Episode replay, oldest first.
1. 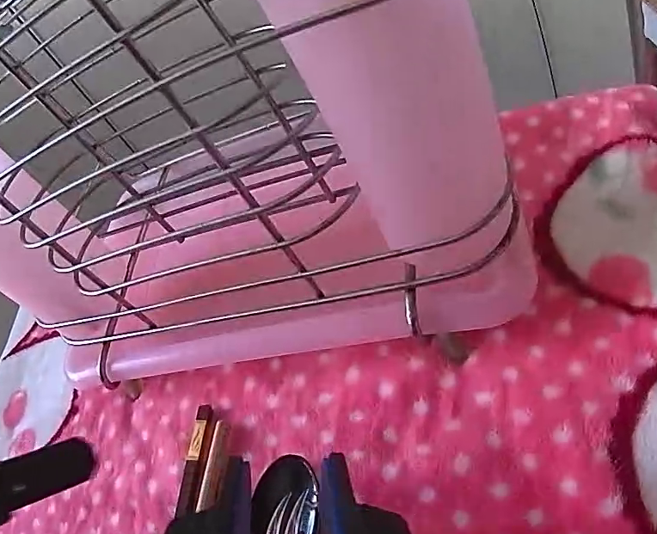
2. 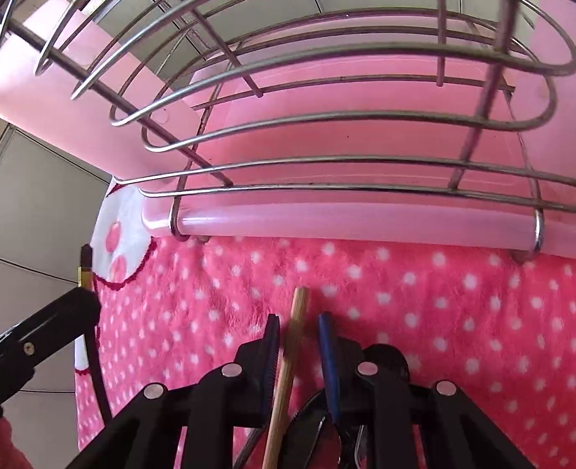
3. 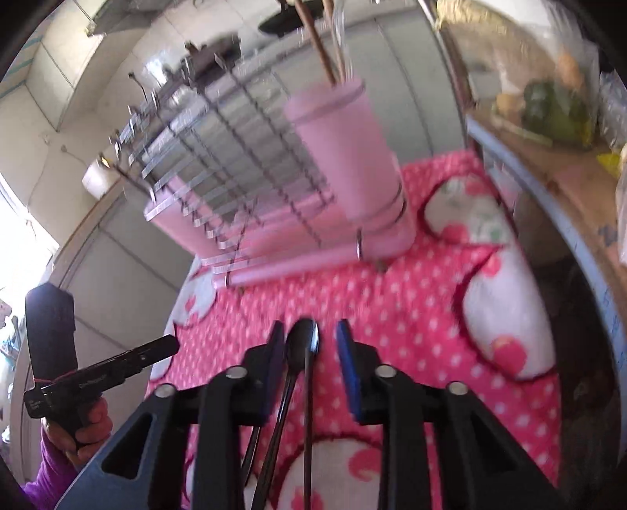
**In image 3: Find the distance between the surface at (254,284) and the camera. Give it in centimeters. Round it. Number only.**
32

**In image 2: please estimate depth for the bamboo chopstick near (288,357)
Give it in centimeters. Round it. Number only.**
11

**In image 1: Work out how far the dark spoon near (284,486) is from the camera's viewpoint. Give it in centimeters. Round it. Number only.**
21

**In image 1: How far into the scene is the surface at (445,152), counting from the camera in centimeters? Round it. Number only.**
17

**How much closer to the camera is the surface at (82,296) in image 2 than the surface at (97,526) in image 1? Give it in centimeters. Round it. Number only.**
16

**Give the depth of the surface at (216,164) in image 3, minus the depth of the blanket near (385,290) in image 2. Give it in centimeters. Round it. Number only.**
75

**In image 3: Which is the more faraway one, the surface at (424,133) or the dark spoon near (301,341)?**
surface at (424,133)

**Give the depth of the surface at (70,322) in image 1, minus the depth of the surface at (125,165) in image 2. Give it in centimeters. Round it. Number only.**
15

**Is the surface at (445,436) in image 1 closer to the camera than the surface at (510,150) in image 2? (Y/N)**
N.

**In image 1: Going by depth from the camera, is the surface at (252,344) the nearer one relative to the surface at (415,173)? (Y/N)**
N.

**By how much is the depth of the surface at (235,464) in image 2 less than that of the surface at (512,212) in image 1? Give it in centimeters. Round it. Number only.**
10

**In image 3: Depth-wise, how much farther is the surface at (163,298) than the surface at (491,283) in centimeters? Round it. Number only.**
74

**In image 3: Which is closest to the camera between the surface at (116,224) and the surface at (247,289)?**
surface at (247,289)

